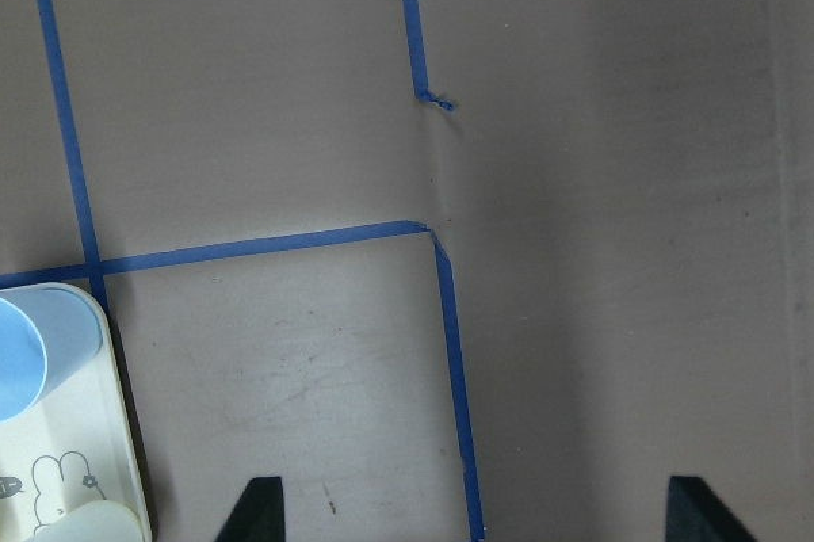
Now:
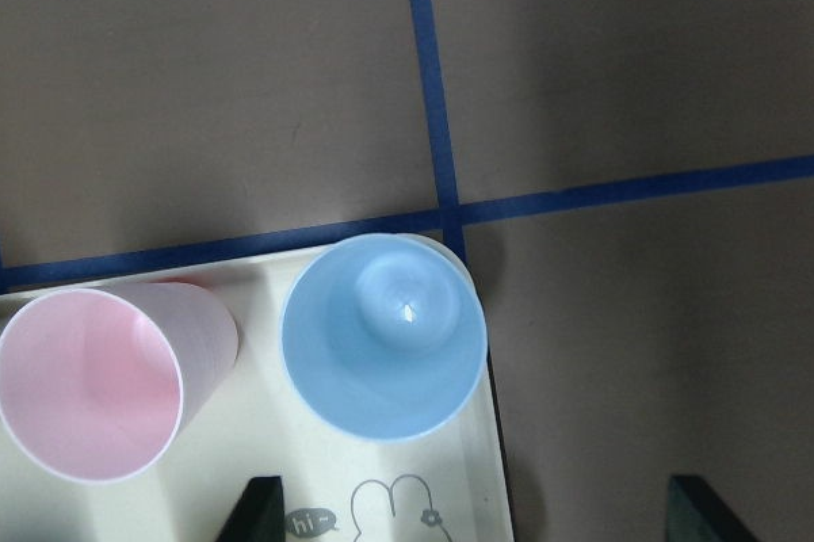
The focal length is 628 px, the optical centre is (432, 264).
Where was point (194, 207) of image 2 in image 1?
out of view
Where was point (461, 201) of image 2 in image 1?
[101, 258]
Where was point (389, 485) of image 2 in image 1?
[58, 459]
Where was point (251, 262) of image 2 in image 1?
out of view
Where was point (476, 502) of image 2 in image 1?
[120, 469]
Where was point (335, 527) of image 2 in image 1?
[21, 490]
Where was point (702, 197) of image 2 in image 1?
[265, 257]
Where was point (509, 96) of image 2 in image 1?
[131, 187]
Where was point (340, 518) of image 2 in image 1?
[25, 483]
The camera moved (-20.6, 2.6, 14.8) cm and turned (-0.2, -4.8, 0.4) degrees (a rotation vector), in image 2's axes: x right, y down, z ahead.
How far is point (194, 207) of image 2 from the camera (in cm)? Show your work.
Match in image 1: out of view, so can't triangulate
Depth by eye ≈ 31.2 cm
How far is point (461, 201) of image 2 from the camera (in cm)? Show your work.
Match in image 1: (101, 258)
Lens distortion: small
With the camera's turn undone = (101, 258) rotated by (0.2, 4.8, -0.4) degrees = (165, 258)
Parallax in x = 165 - 461 = -296 px
Pixels from centre = 165 - 432 = -267 px
Depth = (focal length * move right - pixels from centre * move ahead) / parallax = (628 * (-20.6) - (-267) * 14.8) / (-296) = (-12936.8 - (-3951.6)) / (-296) = -8985.2 / (-296) = 30.4 cm
